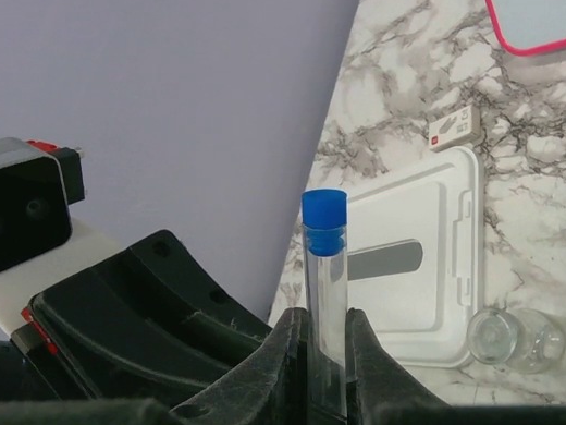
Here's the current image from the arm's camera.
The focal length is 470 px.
**If a divider were set up midway between the blue cap at (322,201) and the white lid, which compartment would the blue cap at (322,201) end up in, from the camera's view: left or right?**
Left

**Consider two claims. First: the blue cap at (322,201) is farther from the lens than the white lid. Second: the white lid is farther from the lens than the blue cap at (322,201). Which one is wrong, the second claim or the first claim?**
The first claim

**Of the blue cap at (322,201) or the white lid, which one would someone be wrong to call the one on the left in this photo?**
The white lid

**To make the white lid as far from the camera as the blue cap at (322,201), which way would the white lid need to move, away from the camera or toward the camera?**
Toward the camera

